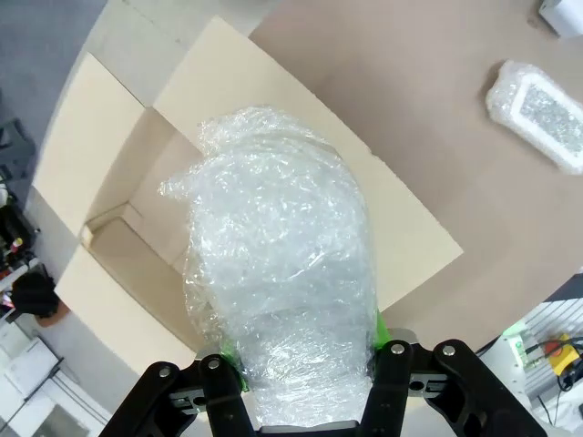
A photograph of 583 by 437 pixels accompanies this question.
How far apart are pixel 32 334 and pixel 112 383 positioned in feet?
3.891

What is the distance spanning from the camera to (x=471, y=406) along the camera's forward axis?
0.073 meters

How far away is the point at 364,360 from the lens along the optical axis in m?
0.112

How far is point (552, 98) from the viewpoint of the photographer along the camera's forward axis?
0.892 ft

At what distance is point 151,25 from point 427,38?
1345 mm

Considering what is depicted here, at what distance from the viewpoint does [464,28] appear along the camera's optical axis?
0.309m

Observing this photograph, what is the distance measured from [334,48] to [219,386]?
376 millimetres

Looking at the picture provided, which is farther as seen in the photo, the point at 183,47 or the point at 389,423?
the point at 183,47

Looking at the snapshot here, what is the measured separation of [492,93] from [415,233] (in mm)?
190

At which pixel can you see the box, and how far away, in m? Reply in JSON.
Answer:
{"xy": [128, 195], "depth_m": 0.477}

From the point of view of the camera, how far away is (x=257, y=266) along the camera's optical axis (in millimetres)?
99

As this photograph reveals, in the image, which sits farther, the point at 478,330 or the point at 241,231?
the point at 478,330

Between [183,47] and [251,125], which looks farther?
[183,47]

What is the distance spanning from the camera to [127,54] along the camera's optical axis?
127.2 centimetres

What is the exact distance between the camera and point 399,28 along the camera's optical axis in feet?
1.076

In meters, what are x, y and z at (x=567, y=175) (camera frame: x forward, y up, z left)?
(0.341, 0.066, -0.389)

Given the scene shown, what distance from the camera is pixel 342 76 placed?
1.203 ft

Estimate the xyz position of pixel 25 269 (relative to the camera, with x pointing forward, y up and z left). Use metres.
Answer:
(1.922, -0.359, 2.015)
